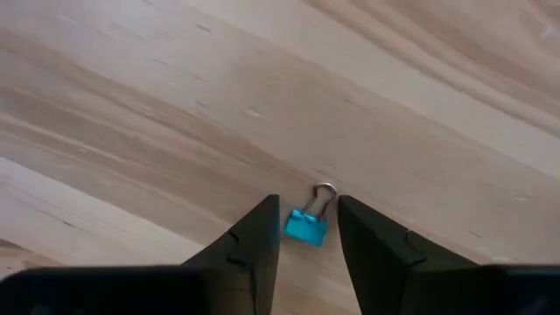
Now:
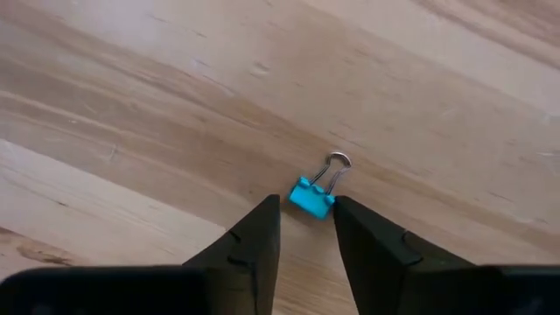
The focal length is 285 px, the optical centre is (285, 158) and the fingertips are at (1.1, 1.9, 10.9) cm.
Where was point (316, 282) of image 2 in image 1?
[307, 307]
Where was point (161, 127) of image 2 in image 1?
[161, 158]
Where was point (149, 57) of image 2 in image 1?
[151, 96]
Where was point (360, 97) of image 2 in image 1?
[344, 140]
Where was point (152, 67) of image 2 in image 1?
[155, 105]
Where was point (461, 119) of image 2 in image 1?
[438, 164]
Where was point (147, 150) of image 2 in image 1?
[147, 178]
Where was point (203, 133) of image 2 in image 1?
[199, 166]
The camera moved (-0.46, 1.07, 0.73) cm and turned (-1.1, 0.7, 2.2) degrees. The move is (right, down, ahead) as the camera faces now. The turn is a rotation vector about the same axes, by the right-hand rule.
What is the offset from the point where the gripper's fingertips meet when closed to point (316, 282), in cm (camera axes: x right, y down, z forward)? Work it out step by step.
Same point in image 1: (307, 307)
Lens distortion: small, but the parallax is too slight for a reliable depth
Depth ≈ 11.6 cm
Right of the camera = (x − centre x) × depth ÷ focal length = (316 − 285) × 11.6 ÷ 285 = 1.3 cm
Down from the camera = (y − centre y) × depth ÷ focal length = (282 − 158) × 11.6 ÷ 285 = 5.0 cm
From the fingertips = (right, down, depth) − fingertips = (1.3, 5.0, 11.6) − (1.1, 1.9, 10.9) = (0.2, 3.1, 0.7) cm
Between the fingers? no
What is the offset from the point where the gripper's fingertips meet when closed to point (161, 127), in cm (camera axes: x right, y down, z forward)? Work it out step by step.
Same point in image 1: (161, 158)
Lens distortion: small
Without the rotation = (161, 158) rotated by (1.1, -0.7, -2.2) degrees = (157, 157)
Parallax in y = 157 − 127 = 30 px
Pixels from centre = 157 − 158 = -1 px
Depth = (focal length × move down − pixels from centre × move ahead) ÷ parallax = (285 × 1.07 − (-1) × 0.73) ÷ 30 = (304.95 − (-0.73)) ÷ 30 = 305.68 ÷ 30 = 10.2 cm
Right of the camera = (x − centre x) × depth ÷ focal length = (161 − 285) × 10.2 ÷ 285 = -4.4 cm
Down from the camera = (y − centre y) × depth ÷ focal length = (127 − 158) × 10.2 ÷ 285 = -1.1 cm
From the fingertips = (right, down, depth) − fingertips = (-4.4, -1.1, 10.2) − (1.1, 1.9, 10.9) = (-5.5, -3.0, -0.7) cm
Between the fingers? no
